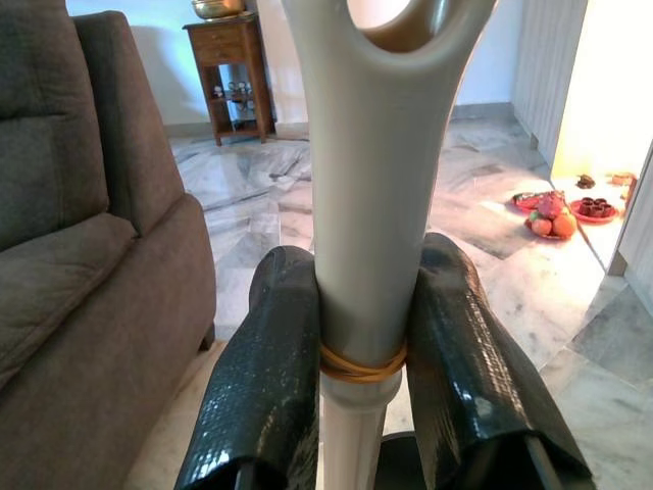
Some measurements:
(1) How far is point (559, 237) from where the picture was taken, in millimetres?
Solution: 1604 millimeters.
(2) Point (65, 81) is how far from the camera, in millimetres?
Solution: 766 millimeters.
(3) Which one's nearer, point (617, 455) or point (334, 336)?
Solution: Point (334, 336).
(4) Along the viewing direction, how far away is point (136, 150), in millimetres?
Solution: 826 millimeters.
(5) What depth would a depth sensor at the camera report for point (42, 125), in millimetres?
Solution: 766 millimeters.
